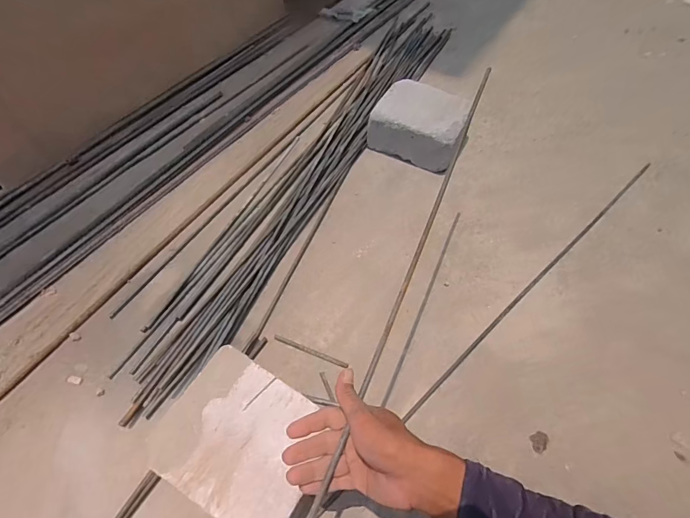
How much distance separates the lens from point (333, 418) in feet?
1.339

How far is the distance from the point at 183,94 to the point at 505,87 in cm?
90.5

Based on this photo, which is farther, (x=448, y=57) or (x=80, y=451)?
(x=448, y=57)

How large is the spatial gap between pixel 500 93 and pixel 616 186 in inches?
16.31

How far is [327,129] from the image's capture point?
38.66 inches

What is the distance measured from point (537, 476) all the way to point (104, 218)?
2.946ft

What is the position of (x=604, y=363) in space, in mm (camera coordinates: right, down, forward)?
(433, 174, 659)

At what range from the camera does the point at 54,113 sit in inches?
35.83

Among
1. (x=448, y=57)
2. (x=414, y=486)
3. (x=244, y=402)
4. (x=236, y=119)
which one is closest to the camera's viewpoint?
(x=414, y=486)

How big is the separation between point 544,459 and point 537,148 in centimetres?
72.0

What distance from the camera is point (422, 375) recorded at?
63.1cm

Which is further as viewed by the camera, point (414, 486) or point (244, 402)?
point (244, 402)

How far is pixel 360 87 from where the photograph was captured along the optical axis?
3.643ft

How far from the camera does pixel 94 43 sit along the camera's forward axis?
94.5cm

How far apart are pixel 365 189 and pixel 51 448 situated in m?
0.701

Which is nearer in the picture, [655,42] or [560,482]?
[560,482]

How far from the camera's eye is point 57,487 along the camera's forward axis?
21.35 inches

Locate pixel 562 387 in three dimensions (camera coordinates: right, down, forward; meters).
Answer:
(0.349, 0.206, 0.632)

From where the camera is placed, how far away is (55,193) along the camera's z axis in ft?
2.820

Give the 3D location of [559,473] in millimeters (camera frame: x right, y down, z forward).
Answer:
(306, 306, 563)

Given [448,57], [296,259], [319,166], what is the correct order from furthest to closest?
[448,57] > [319,166] > [296,259]

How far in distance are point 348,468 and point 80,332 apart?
0.537 meters

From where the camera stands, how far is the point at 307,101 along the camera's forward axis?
1.076 meters
